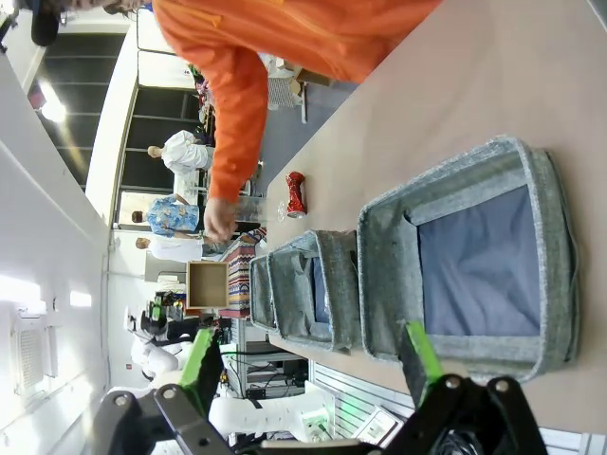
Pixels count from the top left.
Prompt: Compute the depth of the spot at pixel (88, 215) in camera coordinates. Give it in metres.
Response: It's 4.371 m away.

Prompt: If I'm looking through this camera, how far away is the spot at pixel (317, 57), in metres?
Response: The depth is 0.638 m.

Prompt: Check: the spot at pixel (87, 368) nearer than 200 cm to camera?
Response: No

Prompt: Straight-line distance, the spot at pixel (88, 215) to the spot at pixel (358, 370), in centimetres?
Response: Just about 503.0 cm.

